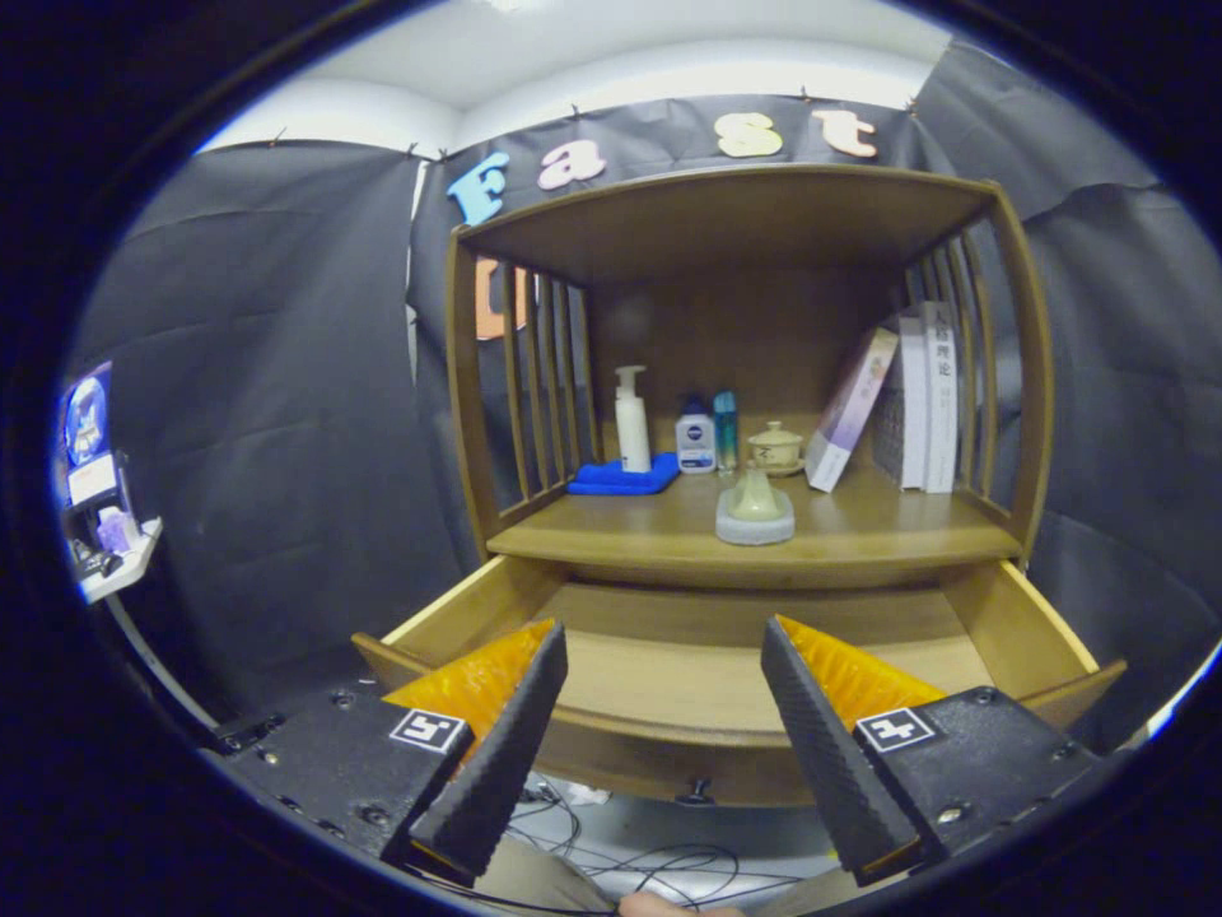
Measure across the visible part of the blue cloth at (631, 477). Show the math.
True size ≈ 16.9 cm
Endpoints: (567, 487), (679, 470)
Size in pixels = √((679 − 567)² + (487 − 470)²) = 113 px
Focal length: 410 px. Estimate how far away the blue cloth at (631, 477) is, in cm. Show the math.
Depth = focal length × true size / size in pixels = 410 × 16.9 / 113 = 61.3 cm
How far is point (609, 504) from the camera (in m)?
0.526
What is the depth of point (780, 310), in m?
0.591
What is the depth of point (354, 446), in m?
0.889
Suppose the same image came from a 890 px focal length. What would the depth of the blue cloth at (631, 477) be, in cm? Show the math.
Depth = focal length × true size / size in pixels = 890 × 16.9 / 113 = 133.1 cm
